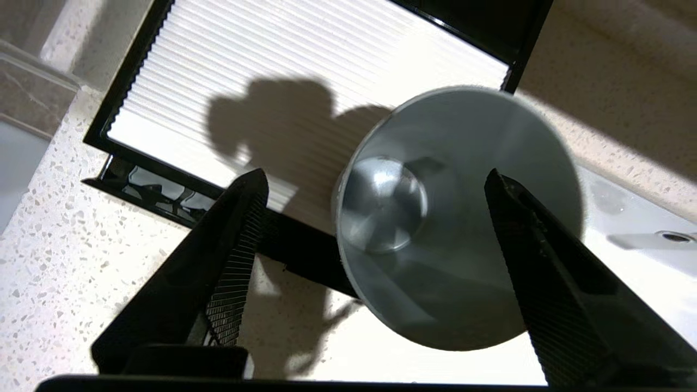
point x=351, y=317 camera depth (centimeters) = 28
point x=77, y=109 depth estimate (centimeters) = 25
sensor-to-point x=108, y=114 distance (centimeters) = 19
